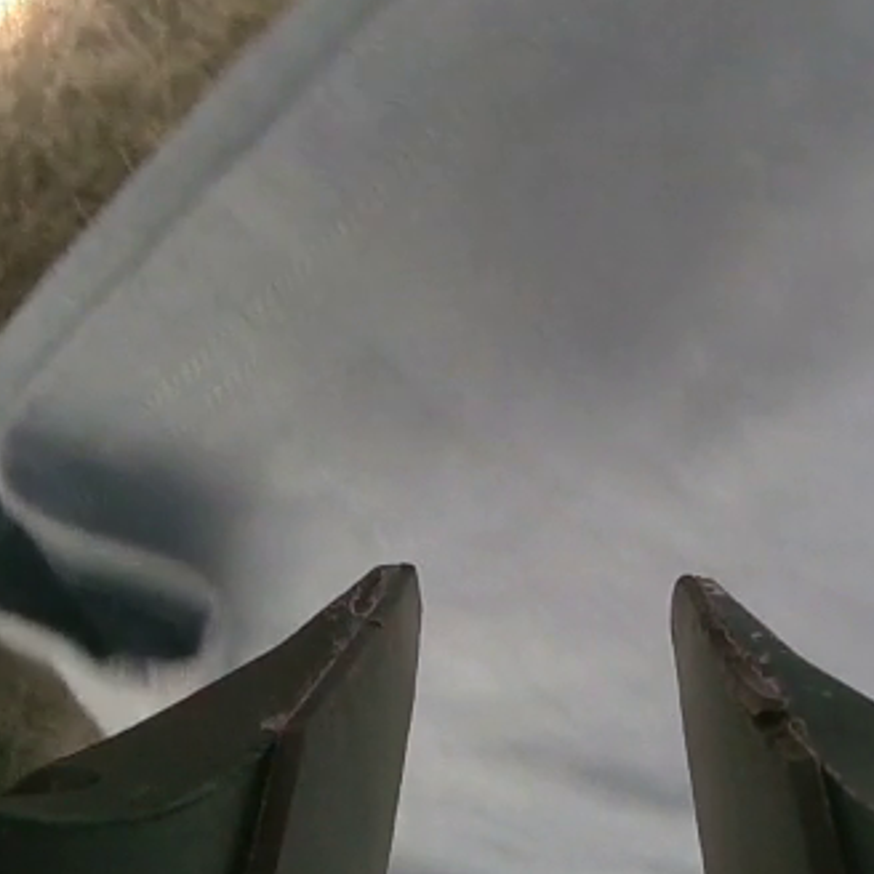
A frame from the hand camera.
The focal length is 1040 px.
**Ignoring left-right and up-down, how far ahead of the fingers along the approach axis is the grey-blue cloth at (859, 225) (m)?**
Still 0.050 m.

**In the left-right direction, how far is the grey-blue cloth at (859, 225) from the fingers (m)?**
It's 0.048 m right.

